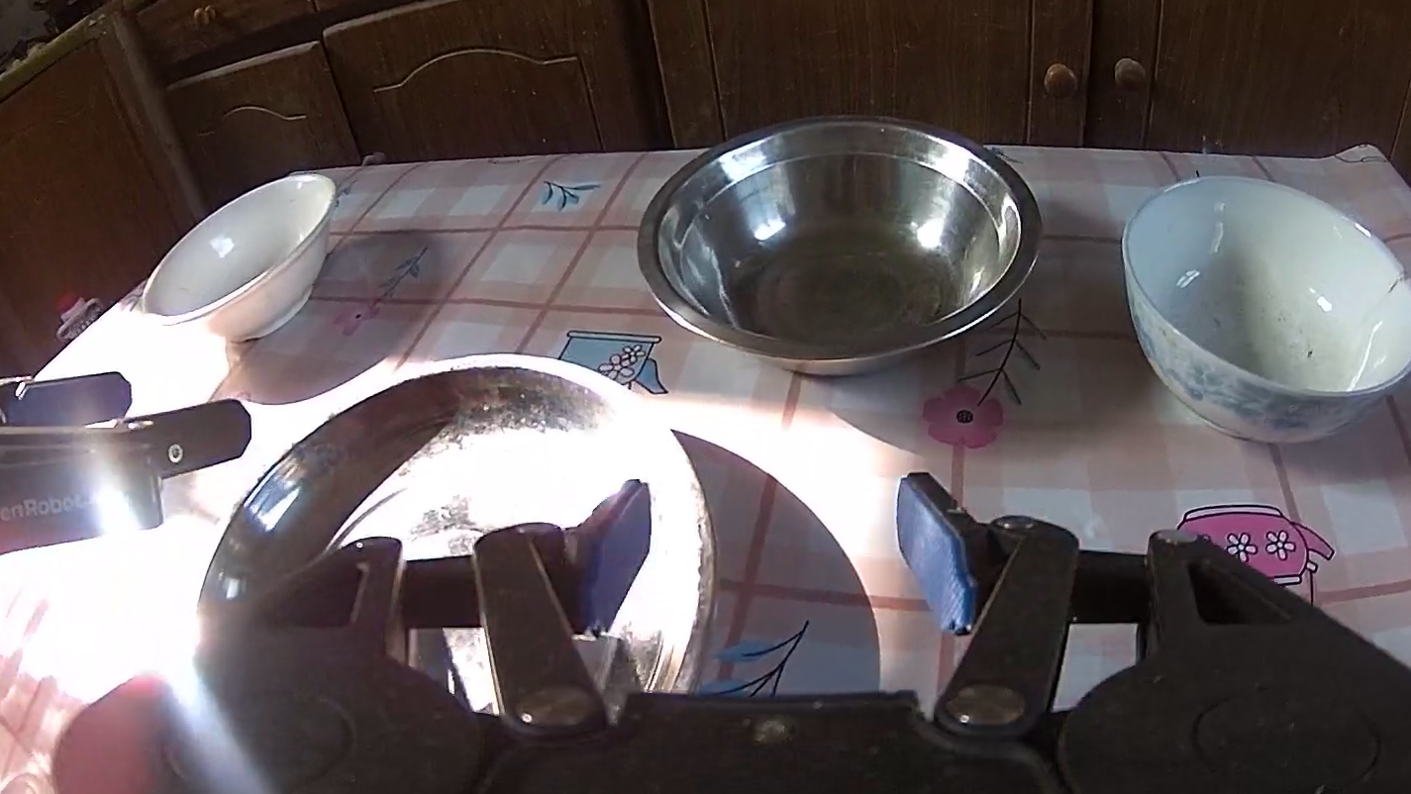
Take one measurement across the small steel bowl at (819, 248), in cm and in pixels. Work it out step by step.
True span ≈ 16.7 cm
Edges: (638, 246), (1037, 246)
Span in pixels = 1037 − 638 = 399 px
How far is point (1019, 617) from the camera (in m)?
0.072
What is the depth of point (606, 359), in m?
0.333
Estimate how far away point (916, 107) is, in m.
0.602
